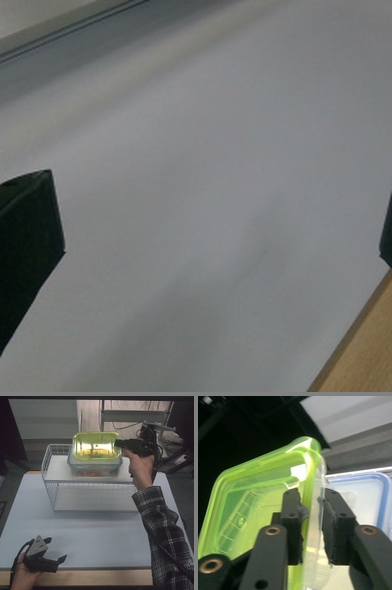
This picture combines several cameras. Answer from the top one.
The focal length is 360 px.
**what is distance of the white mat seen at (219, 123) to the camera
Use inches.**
About 8.2 in

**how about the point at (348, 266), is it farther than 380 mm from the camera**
No

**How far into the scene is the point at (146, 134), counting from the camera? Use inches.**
About 7.9 in

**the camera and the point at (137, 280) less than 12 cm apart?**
No

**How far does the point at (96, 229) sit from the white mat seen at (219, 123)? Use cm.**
About 9.4 cm

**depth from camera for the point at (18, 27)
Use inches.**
About 9.1 in

